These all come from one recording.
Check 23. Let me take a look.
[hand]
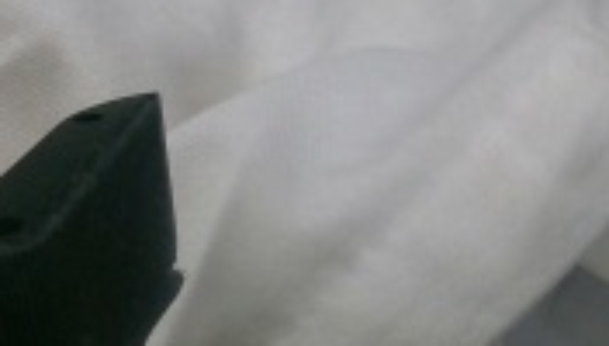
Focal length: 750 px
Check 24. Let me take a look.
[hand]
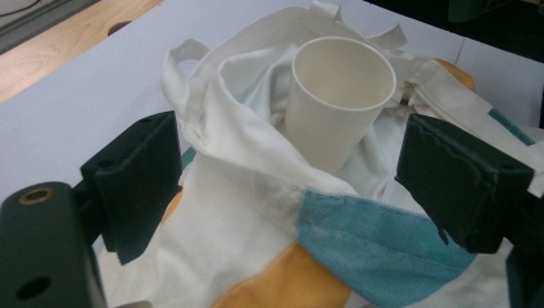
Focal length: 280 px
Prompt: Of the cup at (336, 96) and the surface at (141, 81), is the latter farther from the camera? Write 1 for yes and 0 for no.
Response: 1

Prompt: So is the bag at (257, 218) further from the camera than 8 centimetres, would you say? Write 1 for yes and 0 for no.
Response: 1

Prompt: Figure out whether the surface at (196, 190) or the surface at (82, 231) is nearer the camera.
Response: the surface at (82, 231)

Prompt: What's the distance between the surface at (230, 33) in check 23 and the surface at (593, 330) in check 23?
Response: 10.6 centimetres

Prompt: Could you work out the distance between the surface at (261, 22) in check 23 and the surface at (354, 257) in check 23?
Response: 8.1 centimetres

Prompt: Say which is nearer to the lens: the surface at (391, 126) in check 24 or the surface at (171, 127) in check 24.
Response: the surface at (171, 127) in check 24

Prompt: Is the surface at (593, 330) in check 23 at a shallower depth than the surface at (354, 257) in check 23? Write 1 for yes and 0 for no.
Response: 0

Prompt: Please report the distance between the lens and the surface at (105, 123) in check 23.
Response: 10.1 centimetres

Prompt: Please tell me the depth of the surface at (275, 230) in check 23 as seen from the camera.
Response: 11.7 centimetres

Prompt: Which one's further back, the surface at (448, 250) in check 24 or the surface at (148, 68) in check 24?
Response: the surface at (148, 68) in check 24

